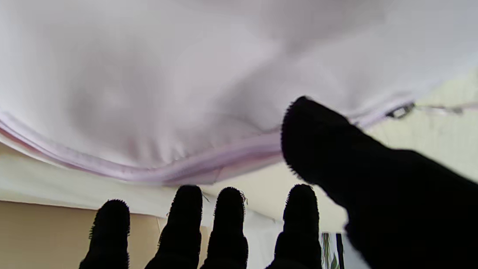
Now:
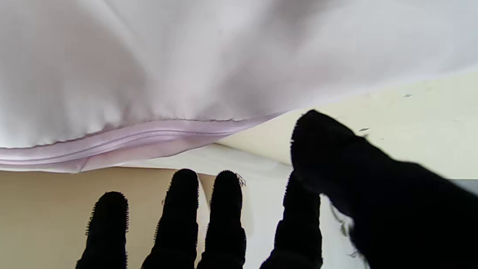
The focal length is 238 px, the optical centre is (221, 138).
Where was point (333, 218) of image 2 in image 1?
out of view
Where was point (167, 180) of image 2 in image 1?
[138, 227]
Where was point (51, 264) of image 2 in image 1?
out of view
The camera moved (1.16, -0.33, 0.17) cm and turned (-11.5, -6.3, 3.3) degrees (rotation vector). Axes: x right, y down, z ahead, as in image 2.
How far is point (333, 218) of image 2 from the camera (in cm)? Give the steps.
In image 1: out of view, so can't triangulate
Depth: about 77.4 cm
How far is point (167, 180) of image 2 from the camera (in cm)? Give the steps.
In image 1: (138, 227)
Lens distortion: small
Corrected for the turn = (138, 227) rotated by (11.5, 6.3, -3.3) degrees = (173, 177)
Disparity in x = 173 - 167 = 6 px, too small to triangulate
Depth: about 40.0 cm
